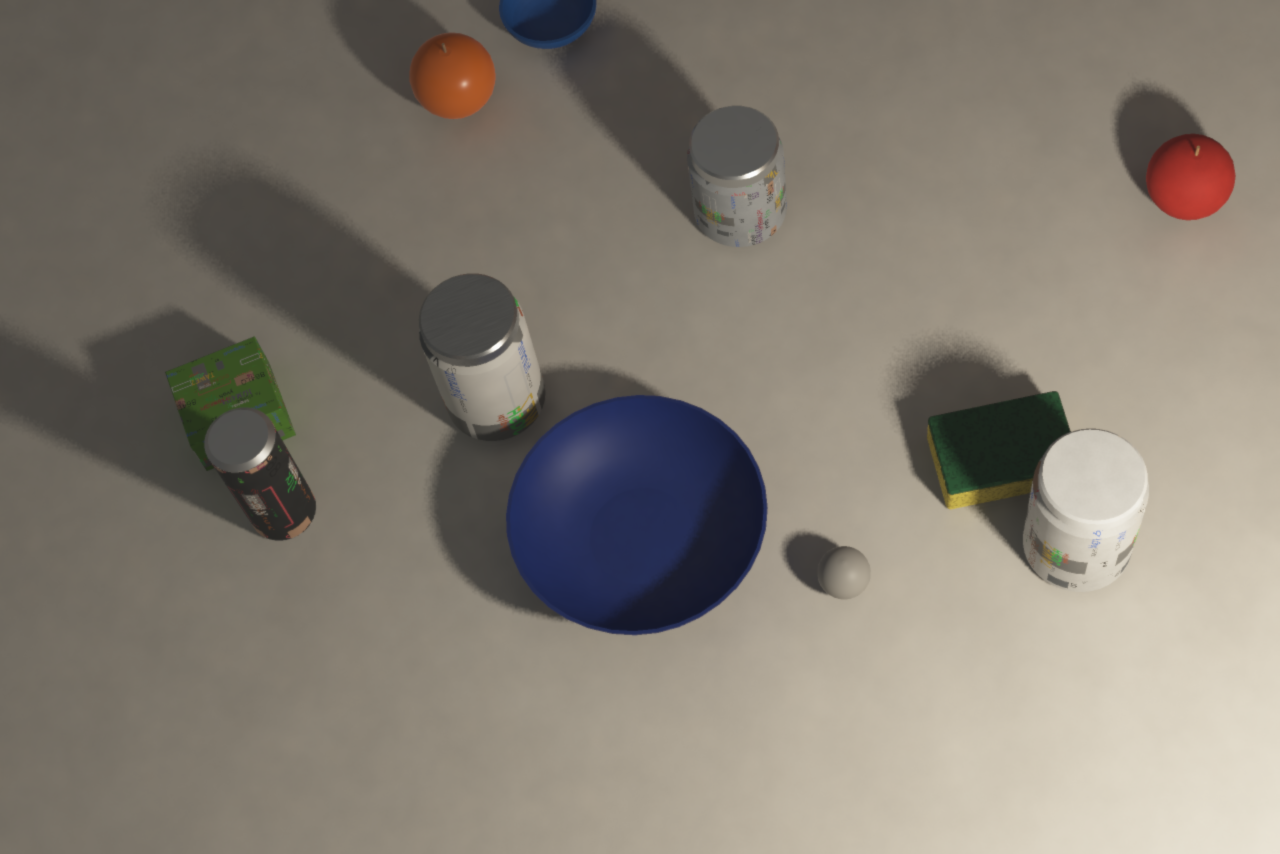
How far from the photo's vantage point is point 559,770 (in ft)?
4.829

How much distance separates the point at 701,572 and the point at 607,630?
9.9cm

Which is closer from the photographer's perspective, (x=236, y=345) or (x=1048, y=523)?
(x=1048, y=523)

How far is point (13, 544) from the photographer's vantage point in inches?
63.00

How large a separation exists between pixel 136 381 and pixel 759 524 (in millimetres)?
541

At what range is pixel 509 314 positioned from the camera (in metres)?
1.492

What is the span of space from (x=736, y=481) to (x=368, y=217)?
0.414 m

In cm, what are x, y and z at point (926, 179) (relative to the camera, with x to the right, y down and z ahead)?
(23.9, -20.6, 167.1)

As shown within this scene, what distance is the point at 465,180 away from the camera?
67.57 inches

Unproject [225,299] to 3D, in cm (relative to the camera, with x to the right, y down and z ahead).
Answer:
(-34.8, -10.7, 168.5)

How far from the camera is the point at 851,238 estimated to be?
5.422 ft

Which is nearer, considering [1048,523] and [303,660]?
[1048,523]

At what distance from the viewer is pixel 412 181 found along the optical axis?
67.76 inches

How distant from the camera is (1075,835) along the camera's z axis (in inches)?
55.65

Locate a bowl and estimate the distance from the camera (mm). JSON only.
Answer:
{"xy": [636, 515], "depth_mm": 1554}

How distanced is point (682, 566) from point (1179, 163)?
506 millimetres

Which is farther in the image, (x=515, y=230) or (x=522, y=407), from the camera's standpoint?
(x=515, y=230)

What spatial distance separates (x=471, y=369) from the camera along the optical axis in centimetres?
149.4
